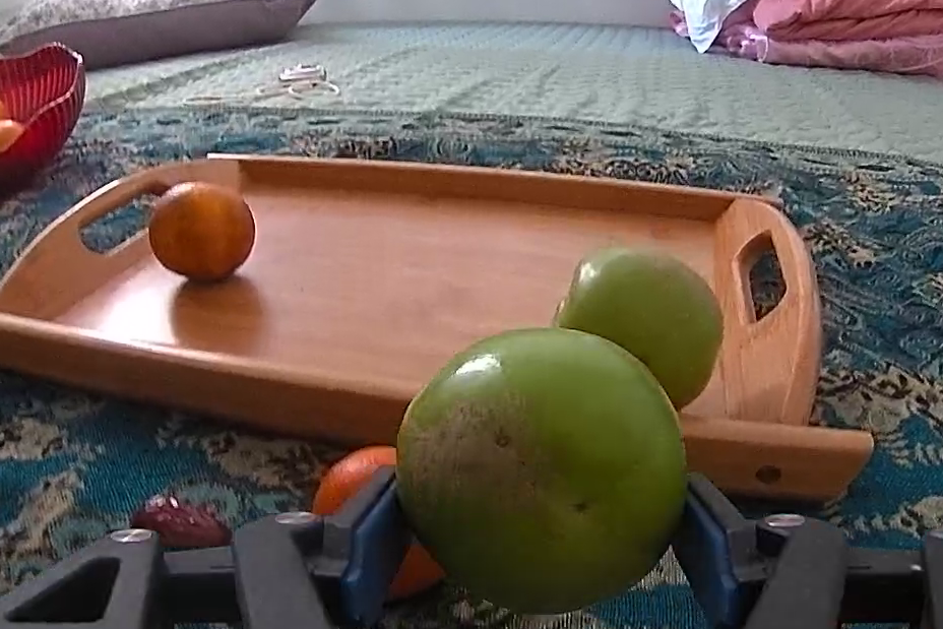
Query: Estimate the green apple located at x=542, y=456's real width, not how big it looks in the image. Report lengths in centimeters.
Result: 4.6
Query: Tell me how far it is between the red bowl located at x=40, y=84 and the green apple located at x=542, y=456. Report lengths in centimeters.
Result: 72.1
